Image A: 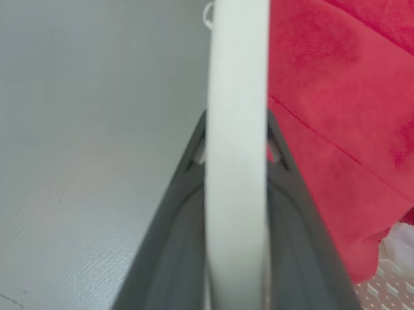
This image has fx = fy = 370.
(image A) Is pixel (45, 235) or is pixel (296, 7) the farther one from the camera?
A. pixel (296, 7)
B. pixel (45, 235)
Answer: B
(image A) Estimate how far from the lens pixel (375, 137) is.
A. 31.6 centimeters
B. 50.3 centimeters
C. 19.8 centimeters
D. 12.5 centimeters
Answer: D
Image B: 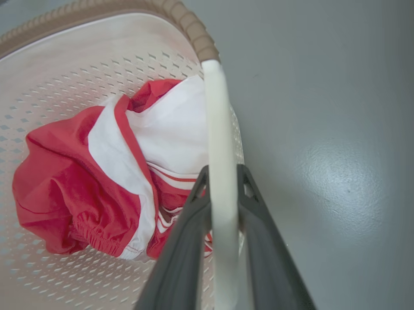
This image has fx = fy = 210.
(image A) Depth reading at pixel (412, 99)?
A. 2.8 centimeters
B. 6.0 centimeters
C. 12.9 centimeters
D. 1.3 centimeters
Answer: C
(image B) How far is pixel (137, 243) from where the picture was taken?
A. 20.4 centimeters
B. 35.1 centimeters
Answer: A
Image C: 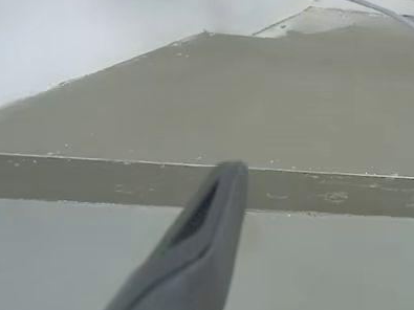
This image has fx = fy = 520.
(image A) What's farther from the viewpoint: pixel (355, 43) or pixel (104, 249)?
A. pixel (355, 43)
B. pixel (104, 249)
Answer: B
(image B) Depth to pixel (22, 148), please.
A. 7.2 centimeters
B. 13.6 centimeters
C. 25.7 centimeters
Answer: C
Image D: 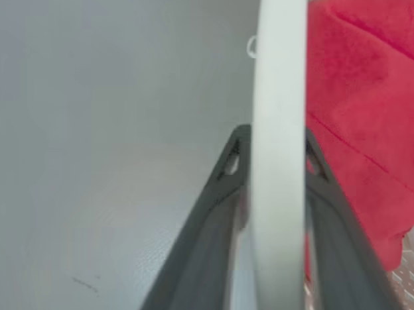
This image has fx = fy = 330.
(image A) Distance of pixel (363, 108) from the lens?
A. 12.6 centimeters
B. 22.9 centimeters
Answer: A
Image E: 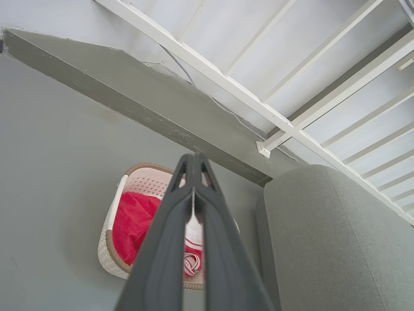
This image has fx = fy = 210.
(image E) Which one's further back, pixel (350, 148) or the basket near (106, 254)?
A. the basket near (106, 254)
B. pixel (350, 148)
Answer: B
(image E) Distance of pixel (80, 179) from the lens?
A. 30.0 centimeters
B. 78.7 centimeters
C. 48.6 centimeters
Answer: C
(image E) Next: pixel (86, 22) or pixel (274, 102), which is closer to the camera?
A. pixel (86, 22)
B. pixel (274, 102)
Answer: A
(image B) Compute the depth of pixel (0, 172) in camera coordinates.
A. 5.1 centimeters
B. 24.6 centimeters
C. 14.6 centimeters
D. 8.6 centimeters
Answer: B
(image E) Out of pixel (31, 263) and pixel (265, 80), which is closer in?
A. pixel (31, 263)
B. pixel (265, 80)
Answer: A
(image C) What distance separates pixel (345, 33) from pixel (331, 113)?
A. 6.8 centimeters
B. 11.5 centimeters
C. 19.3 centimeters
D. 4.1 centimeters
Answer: C
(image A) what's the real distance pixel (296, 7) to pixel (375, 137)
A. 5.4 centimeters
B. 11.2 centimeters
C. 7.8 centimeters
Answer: A
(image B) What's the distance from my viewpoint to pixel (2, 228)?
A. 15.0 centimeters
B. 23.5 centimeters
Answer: B
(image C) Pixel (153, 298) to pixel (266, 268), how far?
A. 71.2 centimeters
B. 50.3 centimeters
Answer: B
